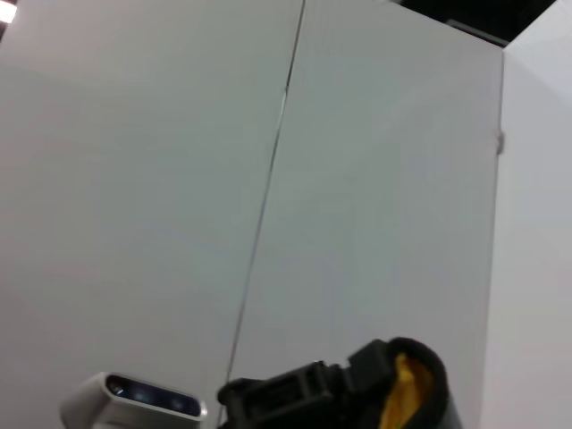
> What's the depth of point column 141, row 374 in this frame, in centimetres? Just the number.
67.7
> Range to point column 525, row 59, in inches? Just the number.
39.4
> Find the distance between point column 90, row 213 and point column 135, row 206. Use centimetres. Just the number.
5.7
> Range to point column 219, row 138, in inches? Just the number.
31.5
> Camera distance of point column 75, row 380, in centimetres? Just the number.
65.1
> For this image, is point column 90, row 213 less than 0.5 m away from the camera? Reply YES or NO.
NO
